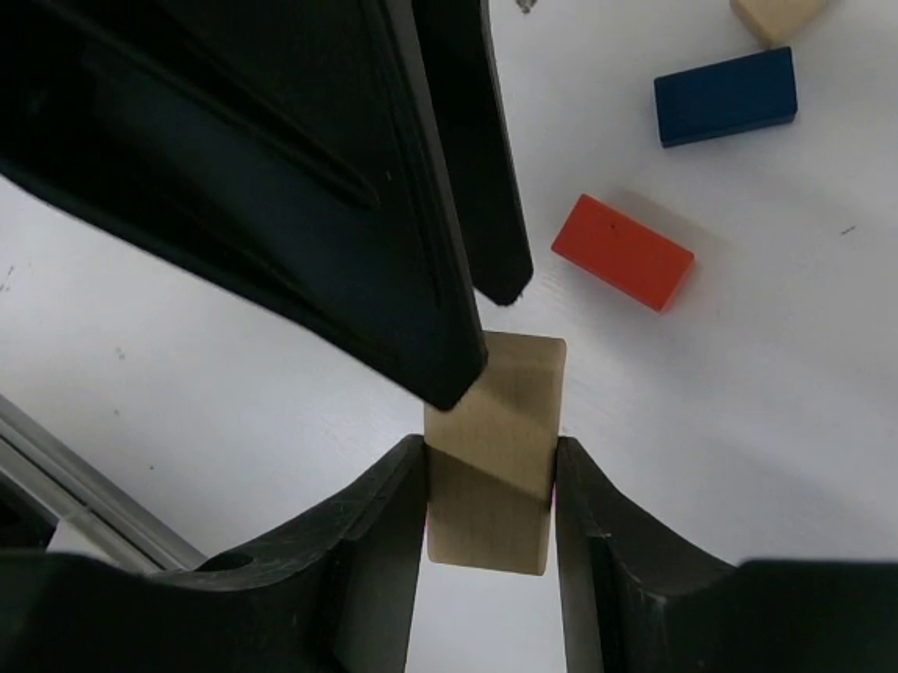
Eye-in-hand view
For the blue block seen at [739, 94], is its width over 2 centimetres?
Yes.
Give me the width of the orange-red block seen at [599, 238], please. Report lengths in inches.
1.2 inches.
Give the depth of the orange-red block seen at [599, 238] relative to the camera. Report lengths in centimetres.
27.9 centimetres.
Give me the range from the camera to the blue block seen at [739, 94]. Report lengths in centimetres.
27.3 centimetres.
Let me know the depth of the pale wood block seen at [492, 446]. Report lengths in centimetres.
13.5 centimetres.
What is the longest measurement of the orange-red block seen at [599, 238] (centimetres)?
5.9 centimetres.
